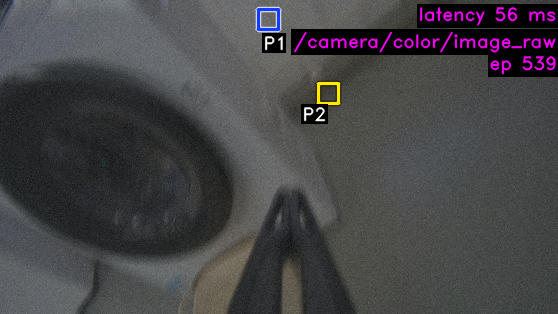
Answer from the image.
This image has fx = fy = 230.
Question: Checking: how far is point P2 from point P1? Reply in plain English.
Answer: Estimated: 17.4 inches.

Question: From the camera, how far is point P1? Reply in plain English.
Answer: It's about 41.8 inches away.

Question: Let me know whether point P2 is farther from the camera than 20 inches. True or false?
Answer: True.

